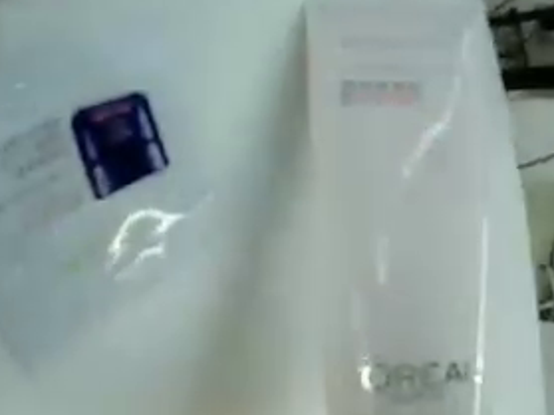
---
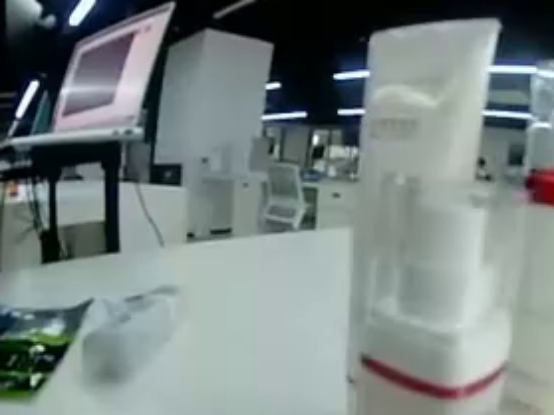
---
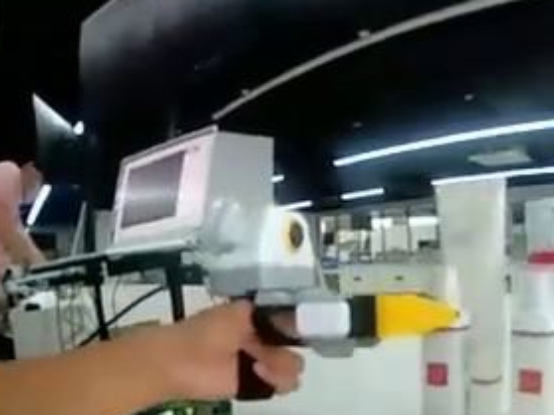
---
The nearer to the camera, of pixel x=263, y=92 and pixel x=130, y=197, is pixel x=130, y=197.
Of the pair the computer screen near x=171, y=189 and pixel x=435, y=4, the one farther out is pixel x=435, y=4.
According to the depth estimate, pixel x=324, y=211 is 555.0 centimetres from the camera.
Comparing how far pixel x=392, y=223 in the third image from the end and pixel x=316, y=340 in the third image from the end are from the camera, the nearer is pixel x=392, y=223 in the third image from the end.
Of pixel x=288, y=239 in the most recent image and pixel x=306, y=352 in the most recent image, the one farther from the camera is pixel x=306, y=352 in the most recent image.
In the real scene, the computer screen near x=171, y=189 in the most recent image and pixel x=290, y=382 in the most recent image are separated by 69.7 centimetres, point to point.
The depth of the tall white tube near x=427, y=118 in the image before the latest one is 14.2 centimetres.
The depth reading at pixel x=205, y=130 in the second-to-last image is 494.2 centimetres.
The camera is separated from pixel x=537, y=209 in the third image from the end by 262.9 centimetres.
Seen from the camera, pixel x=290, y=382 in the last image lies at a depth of 31.4 centimetres.
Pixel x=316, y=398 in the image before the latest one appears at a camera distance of 21.8 centimetres.
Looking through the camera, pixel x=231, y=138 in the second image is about 507.9 centimetres away.
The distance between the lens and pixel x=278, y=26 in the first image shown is 13.1 centimetres.
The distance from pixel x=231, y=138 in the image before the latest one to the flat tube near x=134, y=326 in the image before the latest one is 493.0 centimetres.
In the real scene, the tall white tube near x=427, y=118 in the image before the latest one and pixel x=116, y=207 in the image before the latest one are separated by 87.4 centimetres, point to point.
